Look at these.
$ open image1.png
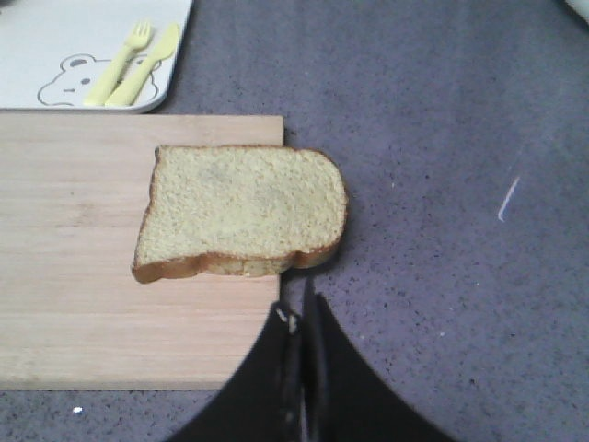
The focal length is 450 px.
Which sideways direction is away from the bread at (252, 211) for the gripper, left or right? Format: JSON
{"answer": "right"}
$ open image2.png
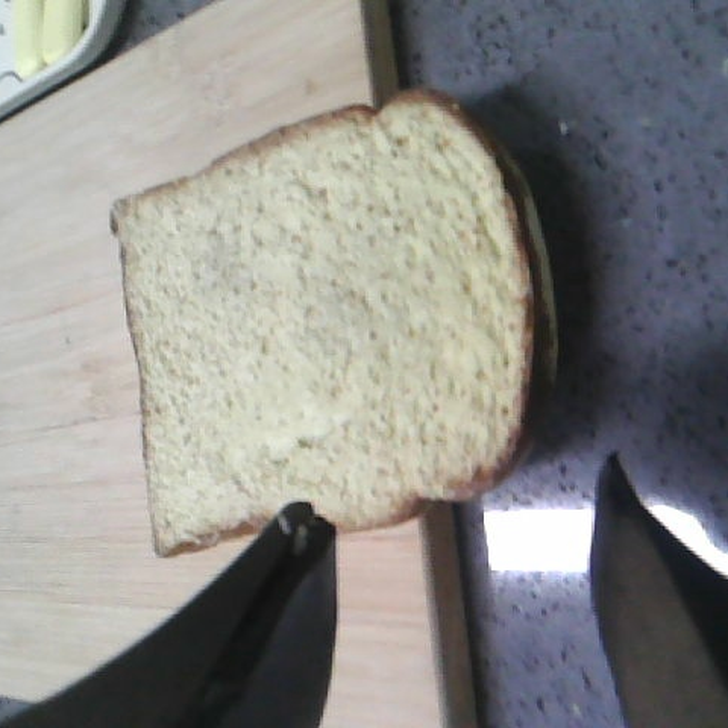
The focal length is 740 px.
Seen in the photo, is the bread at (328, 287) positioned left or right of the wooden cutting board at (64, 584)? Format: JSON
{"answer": "right"}
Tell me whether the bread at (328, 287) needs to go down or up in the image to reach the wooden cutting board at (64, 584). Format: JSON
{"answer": "down"}
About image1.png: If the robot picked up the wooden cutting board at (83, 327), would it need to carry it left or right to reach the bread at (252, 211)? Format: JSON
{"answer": "right"}
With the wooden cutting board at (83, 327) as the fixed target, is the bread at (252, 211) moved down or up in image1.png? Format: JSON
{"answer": "down"}
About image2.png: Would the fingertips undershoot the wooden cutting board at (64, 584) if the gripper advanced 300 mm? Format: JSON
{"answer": false}
